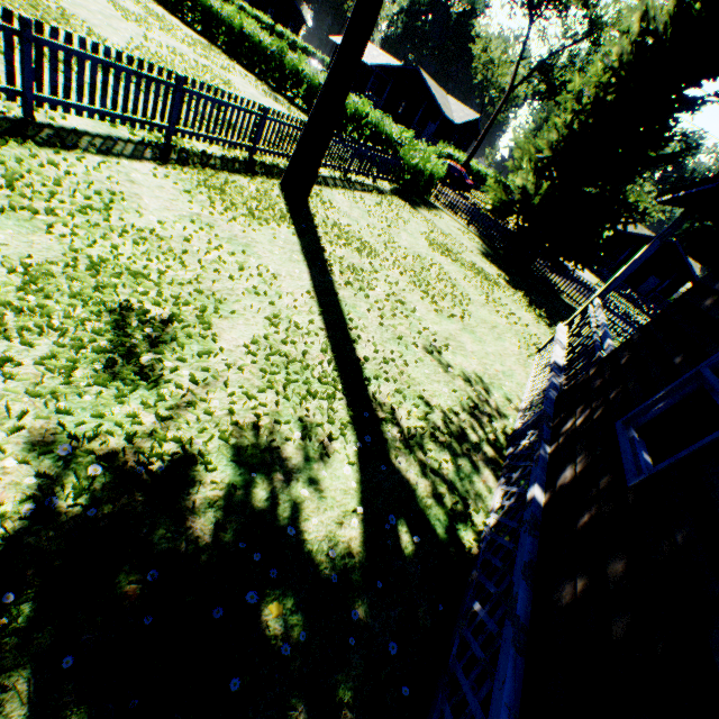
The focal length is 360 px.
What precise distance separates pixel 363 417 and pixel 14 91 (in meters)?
7.43

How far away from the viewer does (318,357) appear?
204 inches

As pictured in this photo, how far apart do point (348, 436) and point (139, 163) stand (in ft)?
21.4

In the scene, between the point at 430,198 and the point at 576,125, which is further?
the point at 430,198

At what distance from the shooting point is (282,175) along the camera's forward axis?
10391 mm

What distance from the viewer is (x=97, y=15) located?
13297mm

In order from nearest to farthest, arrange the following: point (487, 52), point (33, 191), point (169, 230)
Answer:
point (33, 191) < point (169, 230) < point (487, 52)

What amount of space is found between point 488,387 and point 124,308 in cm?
624

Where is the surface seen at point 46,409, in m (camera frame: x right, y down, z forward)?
(-2.57, 0.41, 2.95)

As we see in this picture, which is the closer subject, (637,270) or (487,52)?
(637,270)

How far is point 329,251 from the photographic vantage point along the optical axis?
8219 mm

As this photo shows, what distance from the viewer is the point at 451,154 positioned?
3466 centimetres

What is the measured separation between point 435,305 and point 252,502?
7025 millimetres

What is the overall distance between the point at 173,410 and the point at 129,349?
2.65 feet

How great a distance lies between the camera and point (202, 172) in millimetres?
7816

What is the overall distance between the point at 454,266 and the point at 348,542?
1115 cm

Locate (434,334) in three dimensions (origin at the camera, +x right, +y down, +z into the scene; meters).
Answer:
(1.60, -0.54, 7.68)

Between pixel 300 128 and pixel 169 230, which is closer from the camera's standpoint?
pixel 169 230

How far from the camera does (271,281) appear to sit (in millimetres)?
6055

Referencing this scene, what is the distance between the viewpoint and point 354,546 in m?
3.41

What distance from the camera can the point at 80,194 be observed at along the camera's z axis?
16.6 feet

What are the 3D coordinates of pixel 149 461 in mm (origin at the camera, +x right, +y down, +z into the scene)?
(-1744, 846, 2992)

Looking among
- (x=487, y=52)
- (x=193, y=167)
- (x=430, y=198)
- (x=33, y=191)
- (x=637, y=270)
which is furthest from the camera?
(x=487, y=52)
